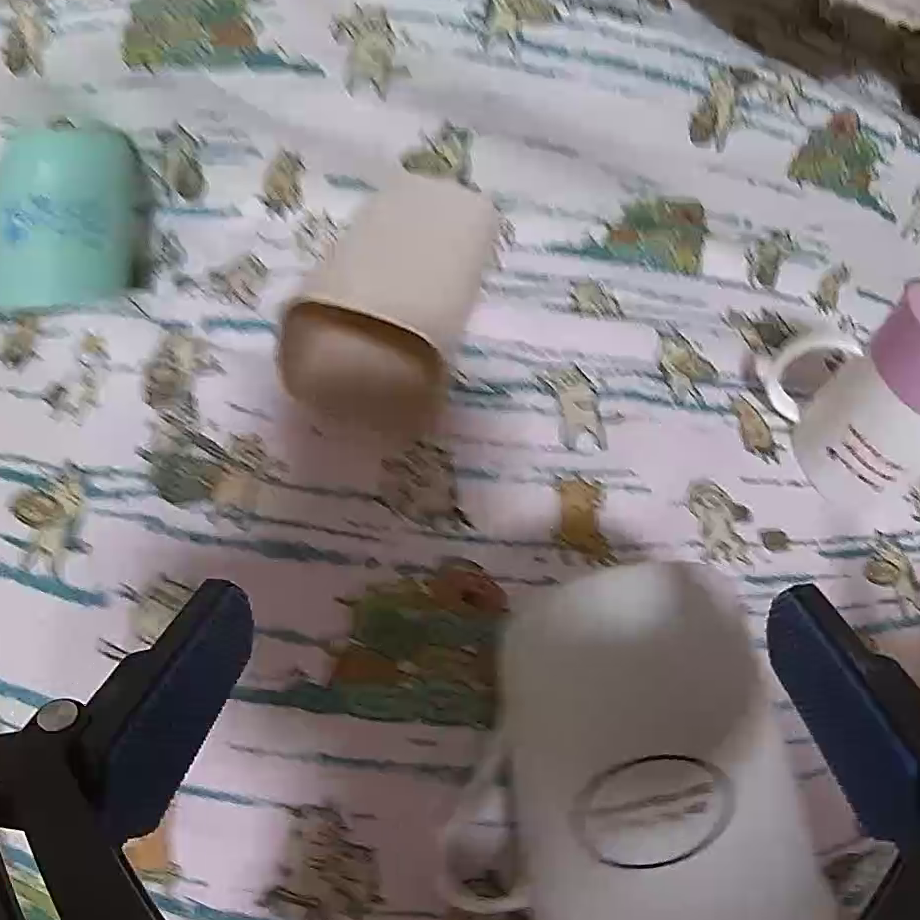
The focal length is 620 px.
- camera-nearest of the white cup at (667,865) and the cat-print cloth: The white cup
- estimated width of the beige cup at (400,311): 60 mm
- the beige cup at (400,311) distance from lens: 209 mm
